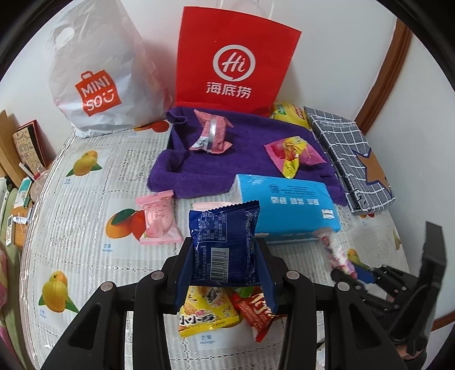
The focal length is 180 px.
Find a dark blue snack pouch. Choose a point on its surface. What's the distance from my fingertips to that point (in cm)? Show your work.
Where the fingertips would meet: pixel (224, 243), depth ≈ 13.1 cm
Dark blue snack pouch: pixel (221, 233), depth ≈ 10.9 cm
Ahead = object depth - fingertip depth = 10.9 - 13.1 = -2.2 cm
Right of the fingertips ≈ -0.1 cm
Down from the fingertips ≈ -1.2 cm
Straight-line distance = √(ahead² + right² + down²) = √((-2.2)² + (-0.1)² + (-1.2)²) = 2.5 cm
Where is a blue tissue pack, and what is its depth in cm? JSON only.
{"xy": [296, 208], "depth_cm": 21.2}
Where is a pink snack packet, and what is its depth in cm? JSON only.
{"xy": [210, 141], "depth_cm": 29.0}
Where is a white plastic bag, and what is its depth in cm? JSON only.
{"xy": [105, 84], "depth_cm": 21.6}
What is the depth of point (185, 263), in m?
0.085
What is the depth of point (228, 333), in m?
0.161
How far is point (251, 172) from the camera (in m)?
0.309
